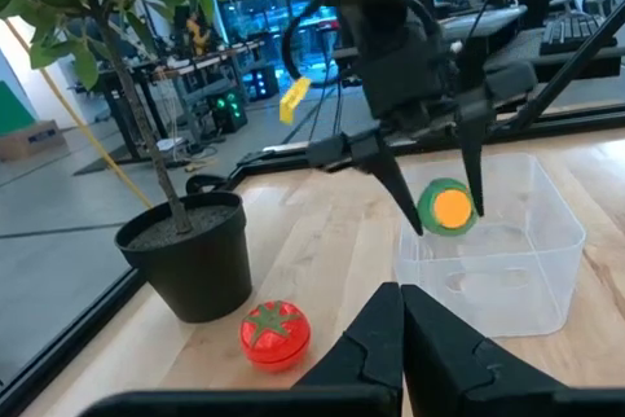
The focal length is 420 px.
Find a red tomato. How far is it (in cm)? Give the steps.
Position in the image: (274, 333)
Edges: (245, 350), (306, 320)
Apparent span = sqrt((306 - 245)^2 + (350 - 320)^2) = 68 px
True span: about 5.2 cm
Depth = focal length * true span / apparent span = 420 * 5.2 / 68 = 32.1 cm
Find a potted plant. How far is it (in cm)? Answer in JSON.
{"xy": [183, 242], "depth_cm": 35.5}
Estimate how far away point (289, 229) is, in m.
0.56
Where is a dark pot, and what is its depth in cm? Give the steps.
Position in the image: (197, 270)
Edges: (144, 274), (245, 244)
Apparent span = sqrt((245 - 144)^2 + (274 - 244)^2) = 105 px
True span: about 9.3 cm
Depth = focal length * true span / apparent span = 420 * 9.3 / 105 = 37.2 cm
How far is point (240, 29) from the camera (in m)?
4.54
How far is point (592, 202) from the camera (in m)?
0.48
